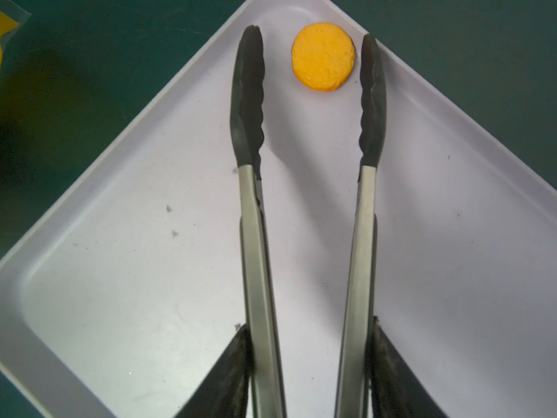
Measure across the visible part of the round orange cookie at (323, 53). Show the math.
Physical size ~ 4.3 cm
Edges: (323, 23), (323, 90)
Apparent size = 90 - 23 = 67 px
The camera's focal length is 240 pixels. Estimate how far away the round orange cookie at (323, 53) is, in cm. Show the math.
Depth = focal length * physical size / apparent size = 240 * 4.3 / 67 = 15.4 cm
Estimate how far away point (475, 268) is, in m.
0.151
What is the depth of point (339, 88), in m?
0.162
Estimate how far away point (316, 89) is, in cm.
15.8
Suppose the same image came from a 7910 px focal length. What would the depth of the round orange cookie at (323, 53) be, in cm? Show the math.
Depth = focal length * physical size / apparent size = 7910 * 4.3 / 67 = 507.7 cm
